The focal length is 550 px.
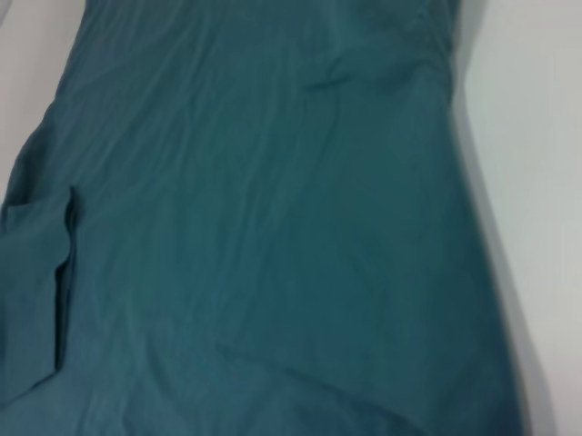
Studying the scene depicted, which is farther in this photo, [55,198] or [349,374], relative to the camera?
[55,198]

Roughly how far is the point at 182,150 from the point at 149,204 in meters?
0.050

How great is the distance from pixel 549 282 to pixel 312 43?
0.807 feet

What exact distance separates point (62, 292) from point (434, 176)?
0.320m

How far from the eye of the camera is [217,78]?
45.7 cm

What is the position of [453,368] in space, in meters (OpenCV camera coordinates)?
(0.065, 0.061, 0.229)

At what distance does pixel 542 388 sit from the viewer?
20.6 centimetres

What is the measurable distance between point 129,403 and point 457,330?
210mm

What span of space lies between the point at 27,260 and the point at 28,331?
8.2 centimetres

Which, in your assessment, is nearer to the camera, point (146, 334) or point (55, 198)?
point (146, 334)

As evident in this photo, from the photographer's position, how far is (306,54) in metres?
0.393

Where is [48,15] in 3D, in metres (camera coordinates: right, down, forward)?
(-0.393, -0.326, 0.884)

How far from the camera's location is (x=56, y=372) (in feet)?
1.322

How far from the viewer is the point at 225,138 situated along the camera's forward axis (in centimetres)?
40.9

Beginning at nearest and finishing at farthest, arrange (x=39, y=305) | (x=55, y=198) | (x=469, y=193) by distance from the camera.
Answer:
(x=469, y=193)
(x=39, y=305)
(x=55, y=198)

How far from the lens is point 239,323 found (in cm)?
31.2

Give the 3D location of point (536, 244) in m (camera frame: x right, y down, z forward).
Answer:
(0.102, 0.010, 0.234)

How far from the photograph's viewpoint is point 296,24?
418mm

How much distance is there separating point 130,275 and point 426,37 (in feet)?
0.842

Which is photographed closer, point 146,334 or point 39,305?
point 146,334

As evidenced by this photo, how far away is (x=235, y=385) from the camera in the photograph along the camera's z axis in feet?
0.965

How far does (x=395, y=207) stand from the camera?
0.915ft

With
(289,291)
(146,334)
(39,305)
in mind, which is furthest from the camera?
(39,305)
